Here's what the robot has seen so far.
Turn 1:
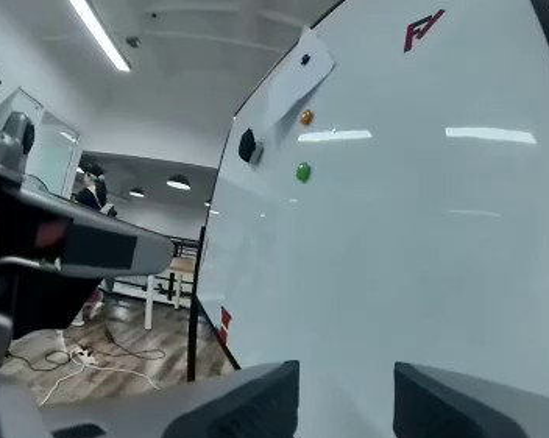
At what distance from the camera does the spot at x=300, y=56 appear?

approx. 58.9 centimetres

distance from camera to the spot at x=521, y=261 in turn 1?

approx. 9.4 centimetres

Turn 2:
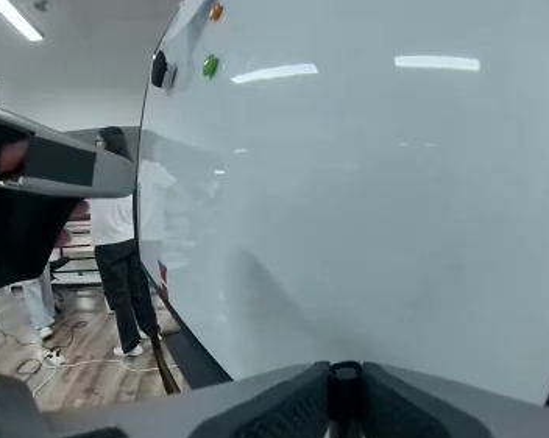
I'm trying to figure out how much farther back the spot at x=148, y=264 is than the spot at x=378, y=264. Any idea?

approx. 67.2 centimetres

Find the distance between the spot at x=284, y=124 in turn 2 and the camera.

approx. 16.9 centimetres

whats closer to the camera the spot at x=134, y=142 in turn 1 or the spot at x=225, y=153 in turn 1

the spot at x=225, y=153 in turn 1

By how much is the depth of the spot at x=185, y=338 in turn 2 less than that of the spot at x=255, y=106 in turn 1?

47.0 centimetres

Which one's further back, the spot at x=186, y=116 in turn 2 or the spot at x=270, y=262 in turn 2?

the spot at x=186, y=116 in turn 2

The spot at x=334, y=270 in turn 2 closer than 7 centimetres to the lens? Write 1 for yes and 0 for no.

0

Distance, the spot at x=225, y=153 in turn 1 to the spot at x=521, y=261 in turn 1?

approx. 118.4 centimetres

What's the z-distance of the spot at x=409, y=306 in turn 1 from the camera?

approx. 16.3 centimetres

